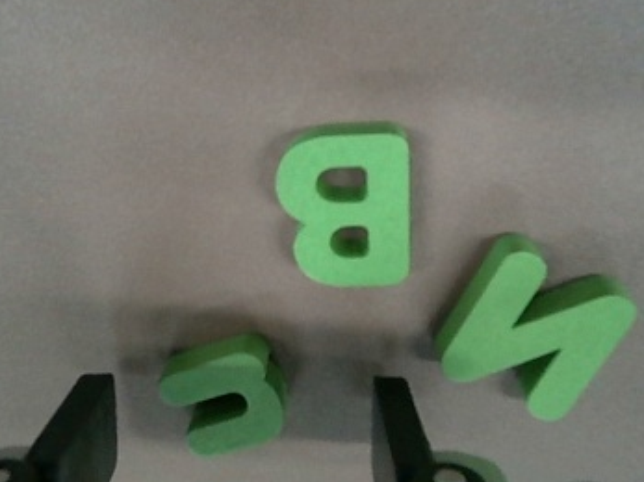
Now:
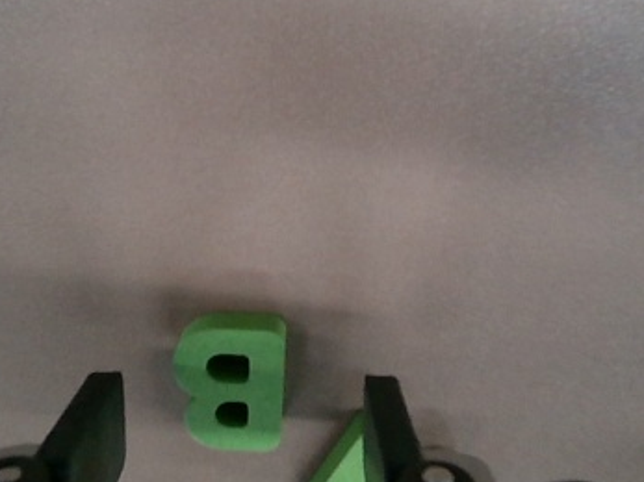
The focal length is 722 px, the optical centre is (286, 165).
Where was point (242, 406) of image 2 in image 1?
[360, 237]
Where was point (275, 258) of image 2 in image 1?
[389, 50]
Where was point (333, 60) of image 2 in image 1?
out of view
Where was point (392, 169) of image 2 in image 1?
out of view
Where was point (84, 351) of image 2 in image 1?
[172, 184]
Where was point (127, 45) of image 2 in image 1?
out of view
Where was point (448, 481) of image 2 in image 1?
on the gripper
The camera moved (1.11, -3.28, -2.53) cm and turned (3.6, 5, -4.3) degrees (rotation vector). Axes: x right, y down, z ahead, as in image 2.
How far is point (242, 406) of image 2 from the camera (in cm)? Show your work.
Match in image 1: (360, 237)
Lens distortion: small
Corrected for the turn = (360, 237) rotated by (-3.6, -5, 4.3) degrees = (290, 286)
Parallax in y = 286 - 406 = -120 px
Pixels from centre = 286 - 165 = 121 px
Depth = (focal length · move down - pixels from centre · move ahead) / parallax = (722 · (-3.28) - 121 · (-2.53)) / (-120) = (-2368.16 - (-306.13)) / (-120) = -2062.03 / (-120) = 17.2 cm
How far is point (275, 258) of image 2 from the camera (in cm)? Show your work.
Match in image 1: (389, 50)
Lens distortion: small
Corrected for the turn = (389, 50) rotated by (-3.6, -5, 4.3) degrees = (331, 102)
Parallax in y = 102 - 258 = -156 px
Pixels from centre = 102 - 165 = -63 px
Depth = (focal length · move down - pixels from centre · move ahead) / parallax = (722 · (-3.28) - (-63) · (-2.53)) / (-156) = (-2368.16 - 159.39) / (-156) = -2527.55 / (-156) = 16.2 cm
